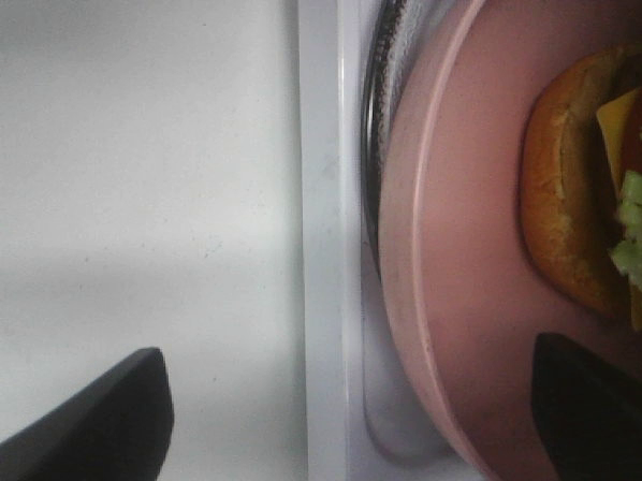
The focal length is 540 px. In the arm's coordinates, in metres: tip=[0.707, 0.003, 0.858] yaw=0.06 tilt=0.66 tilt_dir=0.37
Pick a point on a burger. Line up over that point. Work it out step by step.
Burger: pixel (585, 205)
Going straight down, the gripper lands at: (187, 288)
Error right in the image ≈ 0.113 m
Error up in the image ≈ 0.030 m
Image right, in the arm's axes = (cos(yaw), sin(yaw)) = (cos(0.06), sin(0.06)) = (0.998, 0.060)
Image up, in the arm's axes = (-sin(yaw), cos(yaw)) = (-0.060, 0.998)
Move = error right · image right + error up · image up = 0.113 · (0.998, 0.060) + 0.030 · (-0.060, 0.998) = (0.111, 0.037) m
Target = tip + move = (0.707, 0.003) + (0.111, 0.037) = (0.818, 0.040) m
Length of the move = √(0.111² + 0.037²) = 0.117 m
Lined up to begin with (within 0.02 m)? 0.117 ≥ 0.02, so no
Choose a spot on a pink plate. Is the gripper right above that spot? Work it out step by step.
Pink plate: pixel (472, 270)
Going straight down, the gripper lands at: (187, 288)
Error right in the image ≈ 0.089 m
Error up in the image ≈ 0.006 m
Image right, in the arm's axes = (cos(yaw), sin(yaw)) = (cos(0.06), sin(0.06)) = (0.998, 0.060)
Image up, in the arm's axes = (-sin(yaw), cos(yaw)) = (-0.060, 0.998)
Move = error right · image right + error up · image up = 0.089 · (0.998, 0.060) + 0.006 · (-0.060, 0.998) = (0.088, 0.011) m
Target = tip + move = (0.707, 0.003) + (0.088, 0.011) = (0.795, 0.014) m
Length of the move = √(0.088² + 0.011²) = 0.089 m
Lined up (within 0.02 m)? 0.089 ≥ 0.02, so no
